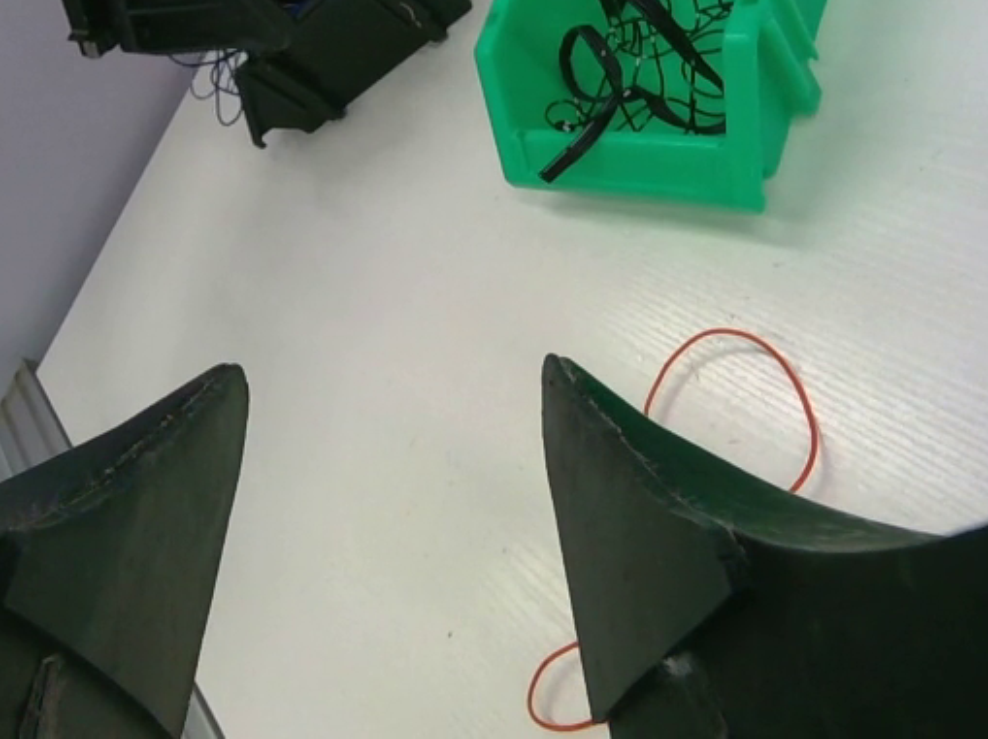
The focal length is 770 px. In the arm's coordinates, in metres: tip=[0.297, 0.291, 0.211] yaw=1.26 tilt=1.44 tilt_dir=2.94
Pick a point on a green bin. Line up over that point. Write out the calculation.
Green bin: at (649, 167)
Where the gripper would land: (737, 532)
Gap right in the picture ≈ 0.009 m (measured parallel to the ground, though from here the point appears left of the landing spot)
Gap up in the picture ≈ 0.132 m
Picture right, in the arm's axes = (cos(yaw), sin(yaw)) = (cos(1.26), sin(1.26)) = (0.306, 0.952)
Picture up, in the arm's axes = (-sin(yaw), cos(yaw)) = (-0.952, 0.306)
Move = gap right × picture right + gap up × picture up = 0.009 × (0.306, 0.952) + 0.132 × (-0.952, 0.306) = (-0.123, 0.049) m
New position = tip + move = (0.297, 0.291) + (-0.123, 0.049) = (0.174, 0.340) m
Distance to move = √((-0.123)² + 0.049²) = 0.132 m
Lined up before the move (within 0.02 m)? 0.132 ≥ 0.02, so no
